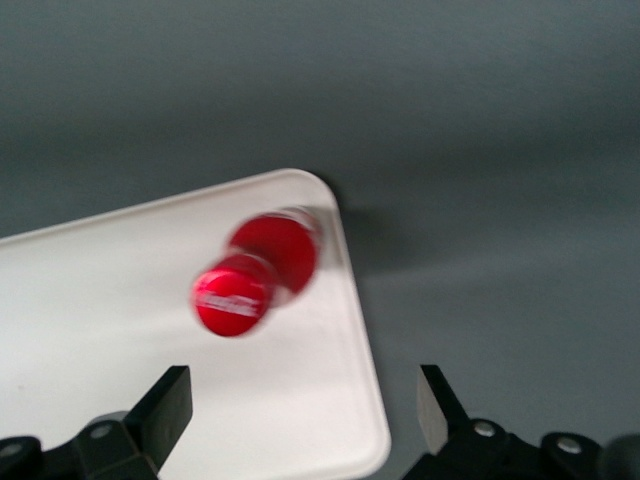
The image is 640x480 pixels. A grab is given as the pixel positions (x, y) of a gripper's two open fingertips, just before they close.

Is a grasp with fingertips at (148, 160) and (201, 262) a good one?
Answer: No

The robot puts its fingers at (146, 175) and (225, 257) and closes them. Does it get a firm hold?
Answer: No

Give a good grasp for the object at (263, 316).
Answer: [[217, 231], [302, 304]]

